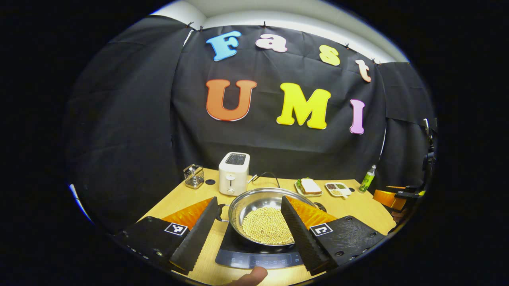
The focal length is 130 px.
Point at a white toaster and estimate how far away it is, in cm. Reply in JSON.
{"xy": [234, 173], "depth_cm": 47.5}
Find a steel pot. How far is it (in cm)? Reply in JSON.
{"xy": [264, 202], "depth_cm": 39.5}
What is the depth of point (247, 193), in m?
0.377
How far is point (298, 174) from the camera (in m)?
0.786
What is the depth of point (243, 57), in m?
0.631
